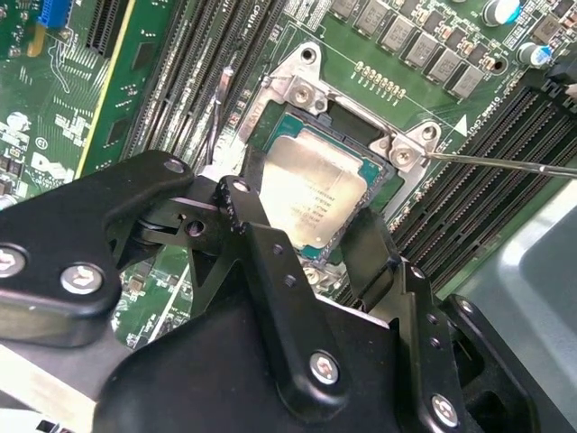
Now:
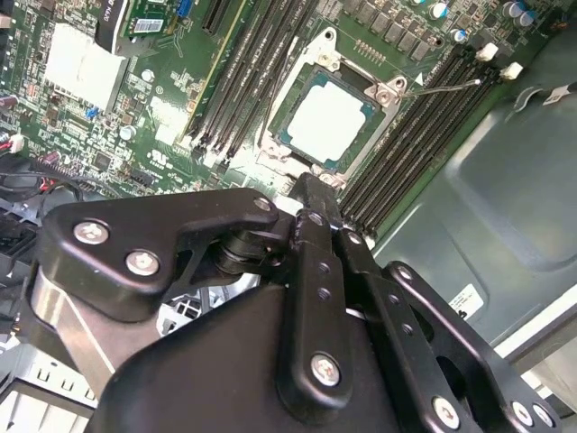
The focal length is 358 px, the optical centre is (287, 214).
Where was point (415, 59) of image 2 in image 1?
[456, 95]
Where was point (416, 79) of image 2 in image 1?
[457, 126]
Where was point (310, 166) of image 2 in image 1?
hidden
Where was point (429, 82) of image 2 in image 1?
[478, 131]
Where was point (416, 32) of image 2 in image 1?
[459, 49]
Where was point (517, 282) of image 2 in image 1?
out of view
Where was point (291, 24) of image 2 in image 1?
[243, 37]
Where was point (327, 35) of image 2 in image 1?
[306, 55]
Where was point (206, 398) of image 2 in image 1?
on the gripper
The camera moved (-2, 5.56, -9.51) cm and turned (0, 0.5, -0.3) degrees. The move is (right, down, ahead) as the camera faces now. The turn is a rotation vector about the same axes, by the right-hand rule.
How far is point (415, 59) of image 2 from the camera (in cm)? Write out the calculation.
Match in image 1: (456, 95)
Lens distortion: small
Without the rotation = (456, 95) rotated by (0, -0.5, 0.3) degrees = (453, 96)
Parallax in x = 453 - 415 = 38 px
Pixels from centre = 453 - 287 = 166 px
Depth = (focal length * move right - pixels from centre * move ahead) / parallax = (358 * (-2) - 166 * (-9.51)) / 38 = (-716 - (-1578.66)) / 38 = 862.66 / 38 = 22.7 cm
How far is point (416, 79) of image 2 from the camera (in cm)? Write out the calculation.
Match in image 1: (457, 126)
Lens distortion: small
Without the rotation = (457, 126) rotated by (0, -0.5, 0.3) degrees = (454, 127)
Parallax in y = 127 - 79 = 48 px
Pixels from centre = 127 - 214 = -87 px
Depth = (focal length * move down - pixels from centre * move ahead) / parallax = (358 * 5.56 - (-87) * (-9.51)) / 48 = (1990.48 - 827.37) / 48 = 1163.11 / 48 = 24.2 cm
